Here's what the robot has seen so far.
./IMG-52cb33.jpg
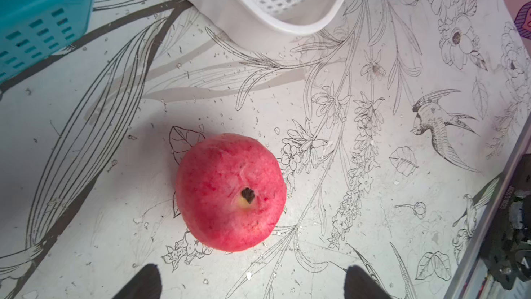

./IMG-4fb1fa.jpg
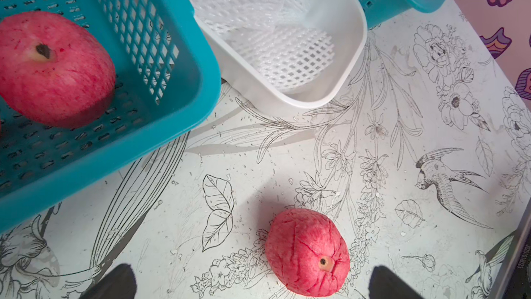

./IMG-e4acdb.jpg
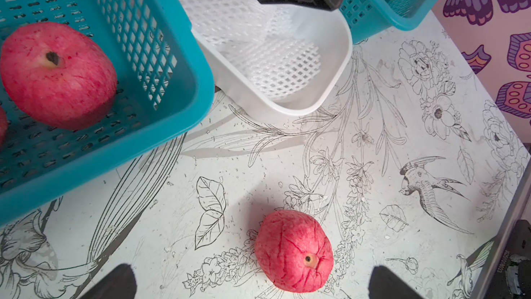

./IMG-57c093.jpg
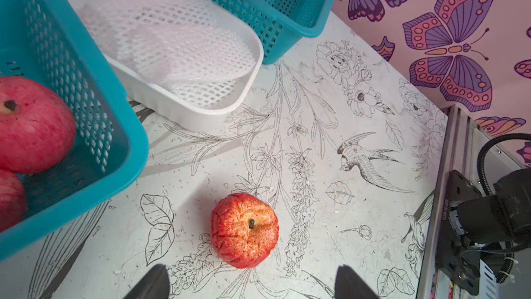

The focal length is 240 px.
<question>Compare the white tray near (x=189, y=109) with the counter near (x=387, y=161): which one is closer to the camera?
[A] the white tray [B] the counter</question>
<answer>A</answer>
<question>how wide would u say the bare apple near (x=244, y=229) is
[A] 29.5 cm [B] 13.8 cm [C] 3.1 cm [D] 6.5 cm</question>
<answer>D</answer>
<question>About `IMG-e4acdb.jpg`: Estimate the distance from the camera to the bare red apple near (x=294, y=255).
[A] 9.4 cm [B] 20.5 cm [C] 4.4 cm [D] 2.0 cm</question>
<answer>B</answer>
